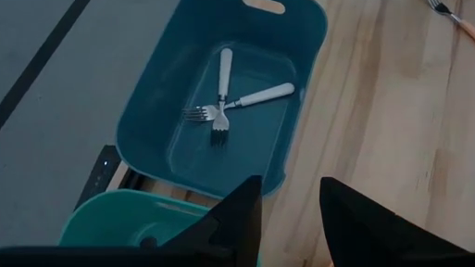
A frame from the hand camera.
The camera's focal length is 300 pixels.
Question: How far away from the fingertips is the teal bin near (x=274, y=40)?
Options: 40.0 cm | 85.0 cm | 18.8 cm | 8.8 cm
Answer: 40.0 cm

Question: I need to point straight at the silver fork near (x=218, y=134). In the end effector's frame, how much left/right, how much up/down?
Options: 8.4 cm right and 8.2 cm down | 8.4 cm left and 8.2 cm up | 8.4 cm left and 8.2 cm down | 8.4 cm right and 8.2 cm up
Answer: 8.4 cm left and 8.2 cm down

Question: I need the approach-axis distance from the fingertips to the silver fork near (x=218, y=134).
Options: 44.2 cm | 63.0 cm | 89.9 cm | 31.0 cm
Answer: 31.0 cm

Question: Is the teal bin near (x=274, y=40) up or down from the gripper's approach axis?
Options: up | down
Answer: up

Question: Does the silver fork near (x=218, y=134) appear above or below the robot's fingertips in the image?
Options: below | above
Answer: above

